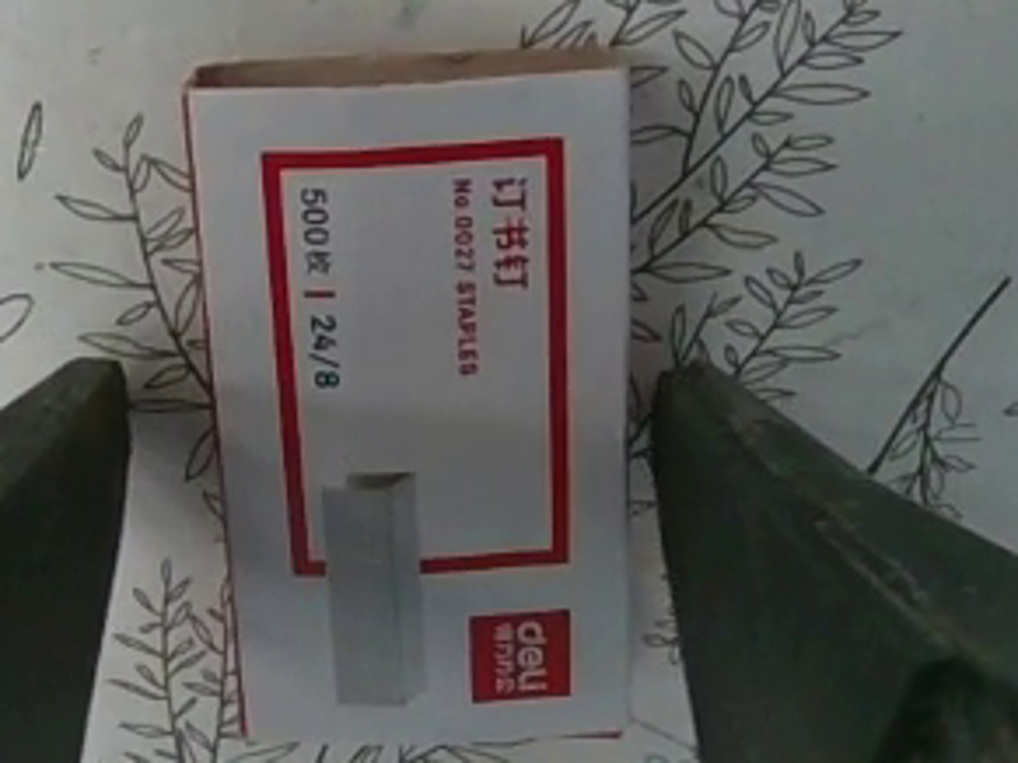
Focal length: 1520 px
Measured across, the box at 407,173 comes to 3.8cm.
